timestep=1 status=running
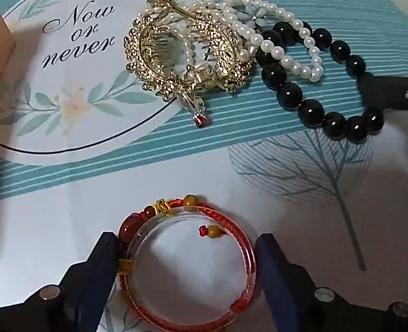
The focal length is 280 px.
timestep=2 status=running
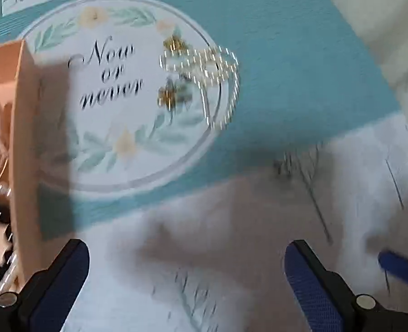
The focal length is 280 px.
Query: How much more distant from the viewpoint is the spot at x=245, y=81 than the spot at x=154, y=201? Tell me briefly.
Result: About 5.0 centimeters.
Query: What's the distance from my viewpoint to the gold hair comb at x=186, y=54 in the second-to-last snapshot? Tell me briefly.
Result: 16.7 centimeters, roughly.
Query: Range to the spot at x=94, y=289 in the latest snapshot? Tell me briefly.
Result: Somewhere near 16.6 centimeters.
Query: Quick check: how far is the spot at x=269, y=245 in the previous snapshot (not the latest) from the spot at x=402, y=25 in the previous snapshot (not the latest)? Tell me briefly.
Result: About 28.1 centimeters, straight-line.
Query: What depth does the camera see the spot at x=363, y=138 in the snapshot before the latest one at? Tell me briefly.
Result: I'd estimate 14.5 centimeters.
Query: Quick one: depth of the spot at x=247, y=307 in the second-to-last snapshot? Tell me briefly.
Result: 11.7 centimeters or so.
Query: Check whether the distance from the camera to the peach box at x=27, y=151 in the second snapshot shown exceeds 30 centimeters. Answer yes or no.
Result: no
